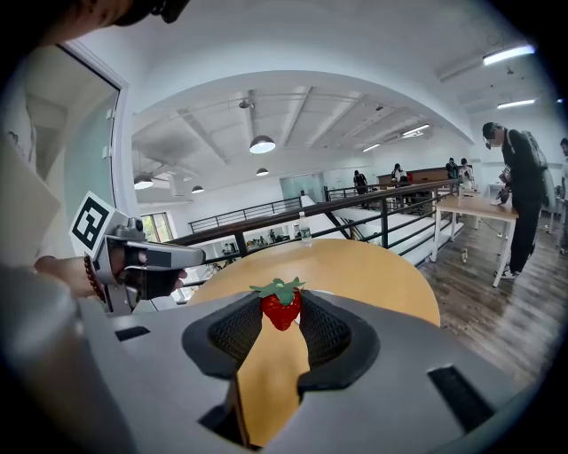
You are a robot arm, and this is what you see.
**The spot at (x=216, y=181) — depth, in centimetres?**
555.2 cm

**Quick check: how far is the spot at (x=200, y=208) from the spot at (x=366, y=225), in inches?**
282.7 in

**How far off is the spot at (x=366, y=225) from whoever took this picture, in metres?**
4.490 m

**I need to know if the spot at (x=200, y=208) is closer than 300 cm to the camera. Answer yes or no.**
no

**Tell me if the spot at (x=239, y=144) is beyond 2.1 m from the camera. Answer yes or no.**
yes

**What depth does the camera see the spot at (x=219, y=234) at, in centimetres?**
93.5 cm

